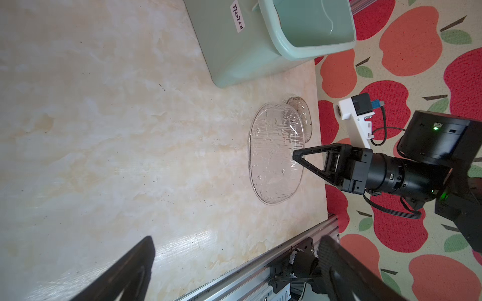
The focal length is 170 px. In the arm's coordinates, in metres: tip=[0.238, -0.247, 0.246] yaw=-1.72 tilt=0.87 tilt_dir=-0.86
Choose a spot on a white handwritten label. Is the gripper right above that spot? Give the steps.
White handwritten label: at (238, 17)
Spot straight below the gripper: (148, 200)
Error right in the image ≈ 0.081 m
Error up in the image ≈ 0.262 m
Image right, in the arm's axes = (cos(yaw), sin(yaw)) = (cos(-1.72), sin(-1.72)) = (-0.149, -0.989)
Image up, in the arm's axes = (-sin(yaw), cos(yaw)) = (0.989, -0.149)
Move = error right × image right + error up × image up = 0.081 × (-0.149, -0.989) + 0.262 × (0.989, -0.149) = (0.247, -0.119) m
Goal = tip + move = (0.238, -0.247) + (0.247, -0.119) = (0.485, -0.366) m
Distance to move = √(0.247² + (-0.119)²) = 0.274 m
Lined up (within 0.02 m)? 0.274 ≥ 0.02, so no
